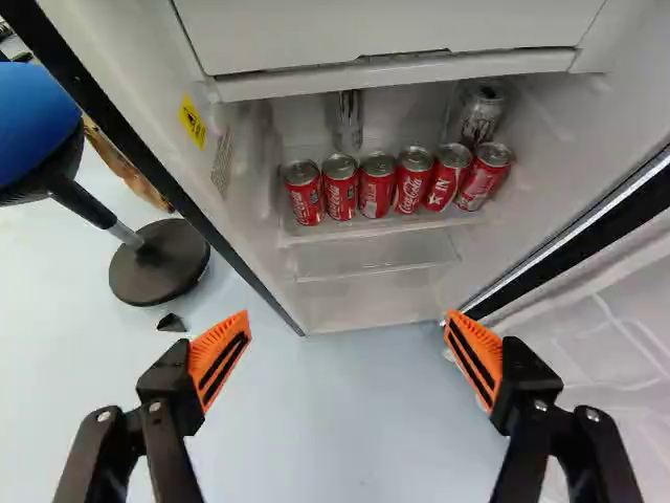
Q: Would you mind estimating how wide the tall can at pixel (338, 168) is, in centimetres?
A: 5.0 cm
